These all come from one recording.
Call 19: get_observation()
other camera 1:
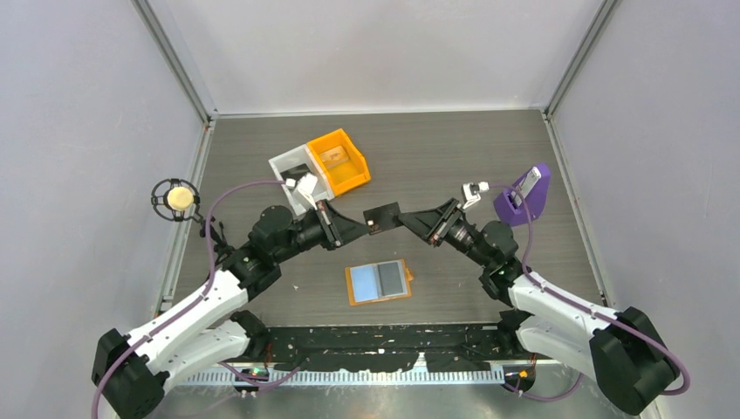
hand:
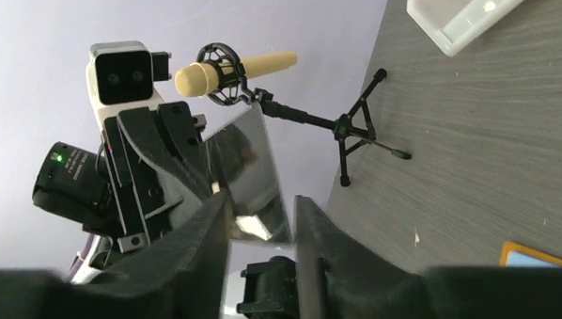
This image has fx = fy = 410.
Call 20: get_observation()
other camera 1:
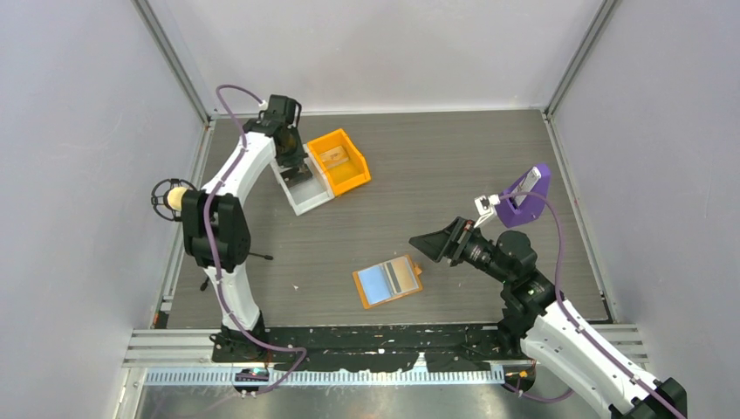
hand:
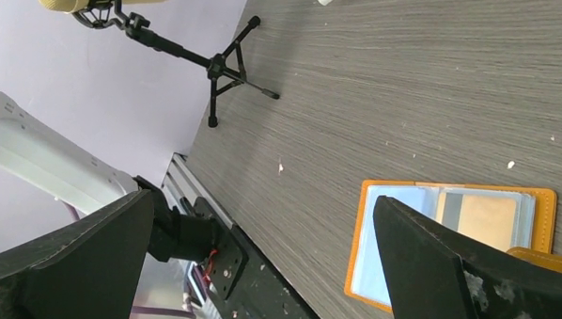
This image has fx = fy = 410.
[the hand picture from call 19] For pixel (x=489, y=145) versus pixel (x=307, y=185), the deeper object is pixel (x=307, y=185).
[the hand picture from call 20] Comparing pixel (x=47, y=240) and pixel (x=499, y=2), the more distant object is pixel (x=499, y=2).
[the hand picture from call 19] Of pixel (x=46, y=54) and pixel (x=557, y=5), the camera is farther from pixel (x=46, y=54).
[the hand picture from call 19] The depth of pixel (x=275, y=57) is 66.3 cm.
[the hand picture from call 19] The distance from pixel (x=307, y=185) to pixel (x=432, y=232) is 42.4 cm.
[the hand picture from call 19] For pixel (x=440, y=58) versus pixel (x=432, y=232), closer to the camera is pixel (x=432, y=232).
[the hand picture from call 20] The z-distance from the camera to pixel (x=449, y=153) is 31.9 cm.
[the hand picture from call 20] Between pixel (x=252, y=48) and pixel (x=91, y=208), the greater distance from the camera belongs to pixel (x=252, y=48).
